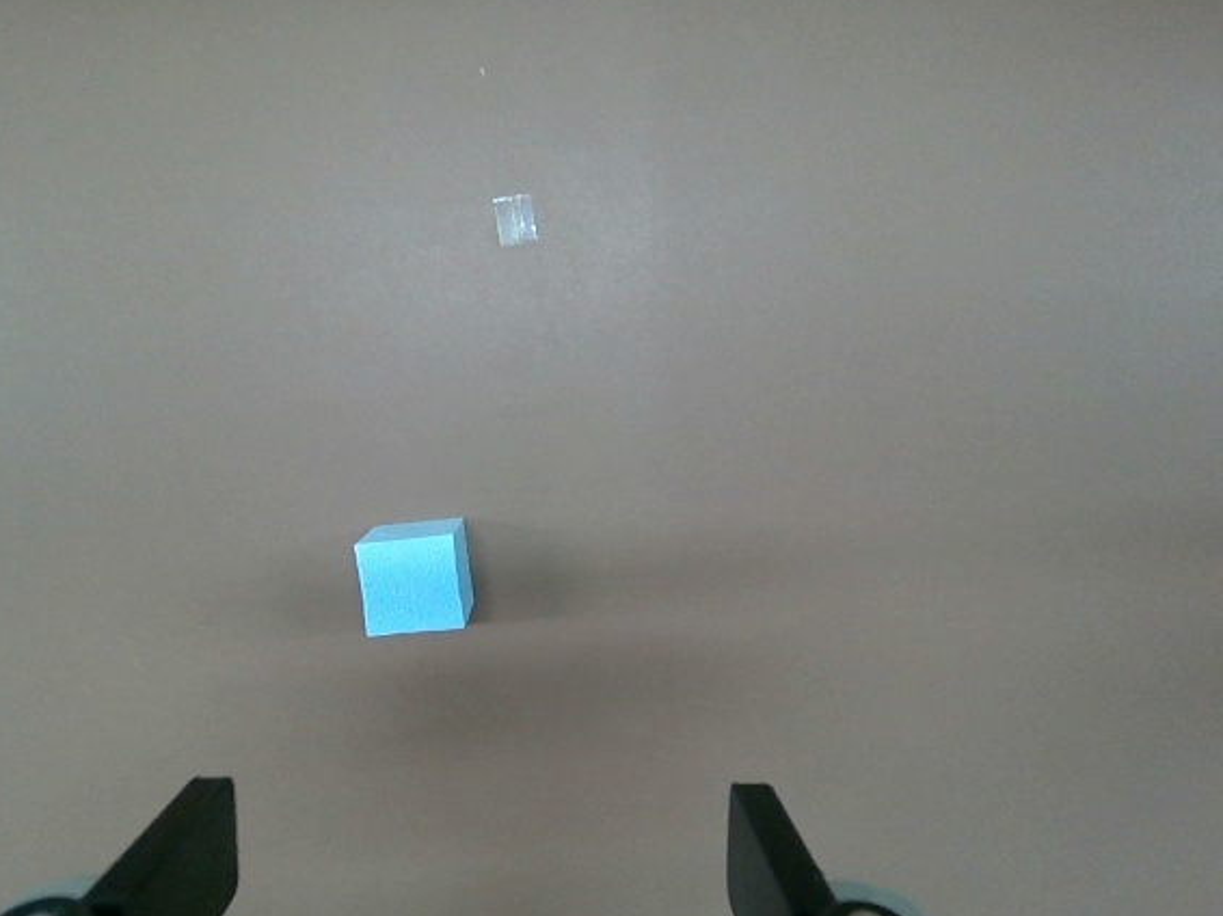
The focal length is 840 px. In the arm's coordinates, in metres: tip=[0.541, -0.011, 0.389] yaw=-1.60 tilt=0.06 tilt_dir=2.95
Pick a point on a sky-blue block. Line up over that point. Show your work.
Sky-blue block: at (413, 564)
Spot straight below the gripper: (528, 490)
Gap right in the picture ≈ -0.069 m
Gap up in the picture ≈ -0.036 m
Picture right, in the arm's axes = (cos(yaw), sin(yaw)) = (cos(-1.60), sin(-1.60)) = (-0.029, -1.000)
Picture up, in the arm's axes = (-sin(yaw), cos(yaw)) = (1.000, -0.029)
Move = gap right · picture right + gap up · picture up = -0.069 · (-0.029, -1.000) + (-0.036) · (1.000, -0.029) = (-0.034, 0.070) m
Target = tip + move = (0.541, -0.011) + (-0.034, 0.070) = (0.507, 0.059) m
Length of the move = √((-0.034)² + 0.070²) = 0.078 m
Lined up before the move (within 0.02 m)? 0.078 ≥ 0.02, so no
